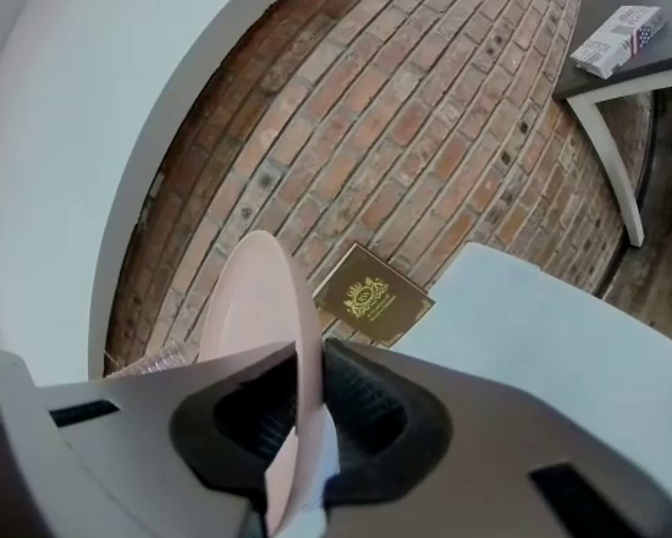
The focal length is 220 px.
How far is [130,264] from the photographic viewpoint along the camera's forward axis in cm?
48.4

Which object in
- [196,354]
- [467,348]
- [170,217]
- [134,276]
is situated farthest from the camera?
[196,354]

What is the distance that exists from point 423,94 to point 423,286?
43.2 centimetres

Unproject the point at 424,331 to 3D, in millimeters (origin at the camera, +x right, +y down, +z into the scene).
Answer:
(183, 131, 446)

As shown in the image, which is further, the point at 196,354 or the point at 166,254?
the point at 196,354

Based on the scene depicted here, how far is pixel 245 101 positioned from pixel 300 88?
0.403ft

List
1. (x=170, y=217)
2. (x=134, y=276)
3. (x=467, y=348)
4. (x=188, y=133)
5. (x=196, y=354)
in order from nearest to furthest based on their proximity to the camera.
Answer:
(x=467, y=348), (x=188, y=133), (x=170, y=217), (x=134, y=276), (x=196, y=354)

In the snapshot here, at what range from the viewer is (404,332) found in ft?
1.601

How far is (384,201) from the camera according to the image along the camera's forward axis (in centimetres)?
44.3

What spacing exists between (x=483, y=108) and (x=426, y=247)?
0.355 meters

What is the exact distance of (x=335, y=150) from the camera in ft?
1.327

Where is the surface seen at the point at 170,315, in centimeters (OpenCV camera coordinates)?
(-46.7, 15.0, 53.9)

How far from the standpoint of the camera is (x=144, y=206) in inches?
16.85

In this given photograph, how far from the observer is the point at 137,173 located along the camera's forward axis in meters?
0.313

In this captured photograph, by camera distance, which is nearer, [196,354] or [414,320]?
[414,320]

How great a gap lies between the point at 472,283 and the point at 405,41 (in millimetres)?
537

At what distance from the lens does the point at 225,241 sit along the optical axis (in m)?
0.466

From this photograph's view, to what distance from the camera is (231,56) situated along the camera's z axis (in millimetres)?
314

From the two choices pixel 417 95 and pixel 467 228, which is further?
pixel 467 228

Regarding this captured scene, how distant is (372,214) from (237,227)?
0.301 meters

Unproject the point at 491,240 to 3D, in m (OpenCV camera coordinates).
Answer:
(0.377, -0.057, 0.477)

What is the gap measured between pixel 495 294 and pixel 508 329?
2.79 inches

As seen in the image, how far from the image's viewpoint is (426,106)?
37.4 cm
